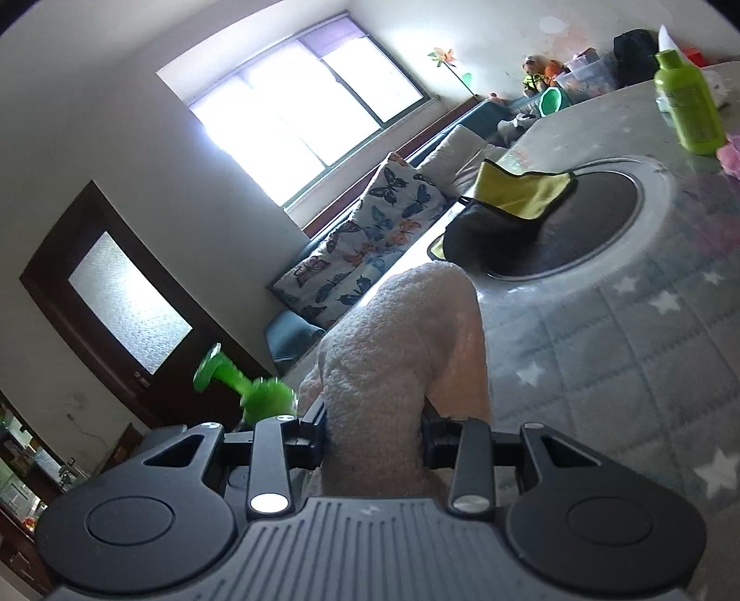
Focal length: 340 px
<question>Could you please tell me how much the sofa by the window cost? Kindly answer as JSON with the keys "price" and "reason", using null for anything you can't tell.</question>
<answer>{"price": null, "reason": "I'm sorry, but the price of the sofa can't be told from a photo."}</answer>
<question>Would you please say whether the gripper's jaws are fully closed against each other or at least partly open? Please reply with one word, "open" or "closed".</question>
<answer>Open</answer>
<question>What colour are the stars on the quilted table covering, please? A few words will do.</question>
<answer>White or very pale grey</answer>
<question>what's the real distance point column 184, row 463 to point column 461, row 171</question>
<answer>230.3 cm</answer>
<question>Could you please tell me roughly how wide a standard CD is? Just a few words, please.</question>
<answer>About 12 centimetres</answer>
<question>How far does point column 231, row 246 lie from the point of view of this shot?</question>
<answer>192.7 cm</answer>
<question>Check whether the distance from the camera to point column 323, row 70 is below 110 cm.</question>
<answer>no</answer>
<question>dist point column 419, row 446 to the clamped towel near column 407, row 352?</question>
<answer>3.8 cm</answer>
